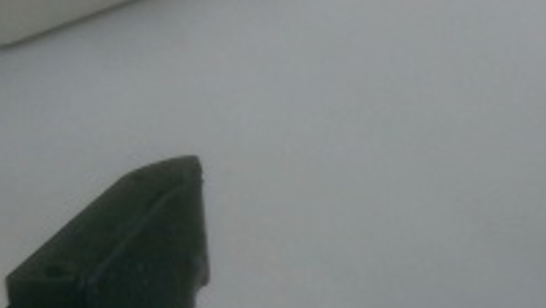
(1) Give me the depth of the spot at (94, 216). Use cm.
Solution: 8.1 cm.
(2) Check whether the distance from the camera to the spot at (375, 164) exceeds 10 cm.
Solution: Yes.
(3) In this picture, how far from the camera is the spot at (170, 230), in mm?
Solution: 86 mm.
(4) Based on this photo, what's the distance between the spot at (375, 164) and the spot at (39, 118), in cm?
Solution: 16.5 cm.
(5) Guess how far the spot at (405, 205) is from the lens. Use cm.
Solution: 23.6 cm.
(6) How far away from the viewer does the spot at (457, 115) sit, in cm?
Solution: 26.7 cm.
